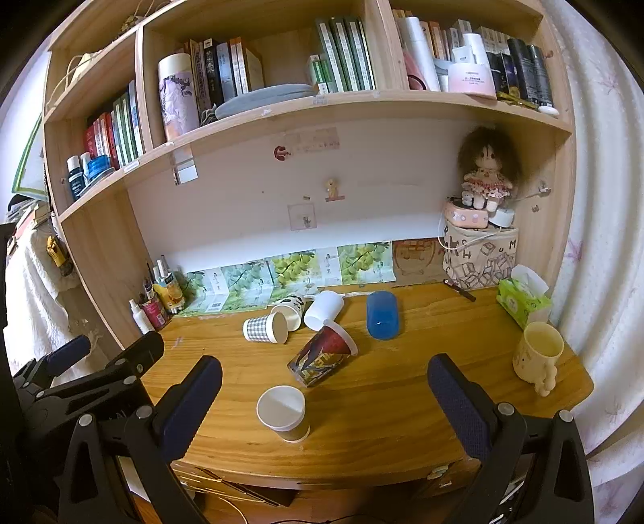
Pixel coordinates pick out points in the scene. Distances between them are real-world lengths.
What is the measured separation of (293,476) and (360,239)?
58.4 cm

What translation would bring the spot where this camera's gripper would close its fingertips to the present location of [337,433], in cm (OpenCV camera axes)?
(1.7, 19.8, 21.4)

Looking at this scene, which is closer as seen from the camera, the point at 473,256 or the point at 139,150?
the point at 139,150

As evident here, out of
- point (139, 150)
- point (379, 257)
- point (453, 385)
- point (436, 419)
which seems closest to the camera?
point (453, 385)

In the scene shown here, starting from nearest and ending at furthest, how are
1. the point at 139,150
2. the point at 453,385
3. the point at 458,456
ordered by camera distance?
the point at 453,385 → the point at 458,456 → the point at 139,150

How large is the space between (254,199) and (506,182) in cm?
65.8

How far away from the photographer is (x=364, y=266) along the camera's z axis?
0.720 m

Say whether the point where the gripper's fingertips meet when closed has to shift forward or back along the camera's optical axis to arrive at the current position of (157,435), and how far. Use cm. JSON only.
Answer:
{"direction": "back", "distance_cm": 7.2}

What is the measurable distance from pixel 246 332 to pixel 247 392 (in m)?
0.142

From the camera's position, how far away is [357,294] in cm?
65.8

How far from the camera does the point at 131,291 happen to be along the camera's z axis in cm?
59.3

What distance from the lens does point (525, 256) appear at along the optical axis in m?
0.497

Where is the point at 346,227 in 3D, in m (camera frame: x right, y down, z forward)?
(0.055, -0.156, 0.660)

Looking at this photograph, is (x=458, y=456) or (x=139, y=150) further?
(x=139, y=150)

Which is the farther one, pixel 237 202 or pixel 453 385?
pixel 237 202

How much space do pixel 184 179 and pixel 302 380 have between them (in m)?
0.611

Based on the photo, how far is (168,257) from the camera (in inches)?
27.80

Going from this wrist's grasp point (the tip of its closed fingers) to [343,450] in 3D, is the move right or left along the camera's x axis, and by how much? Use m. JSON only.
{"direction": "right", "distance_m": 0.026}

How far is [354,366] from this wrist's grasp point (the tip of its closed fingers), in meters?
0.355

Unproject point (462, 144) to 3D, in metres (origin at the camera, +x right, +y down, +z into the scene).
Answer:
(0.367, -0.379, 0.516)

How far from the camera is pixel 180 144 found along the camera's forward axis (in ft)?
0.916

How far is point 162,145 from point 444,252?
0.746 metres

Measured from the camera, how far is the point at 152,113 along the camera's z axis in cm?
25.5

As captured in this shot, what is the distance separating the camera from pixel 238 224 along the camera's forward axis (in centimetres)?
65.5

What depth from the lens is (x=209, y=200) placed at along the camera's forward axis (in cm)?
61.6

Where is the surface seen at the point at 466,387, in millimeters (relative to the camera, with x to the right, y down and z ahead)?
(55, 41, 81)

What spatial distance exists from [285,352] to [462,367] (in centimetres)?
36.5
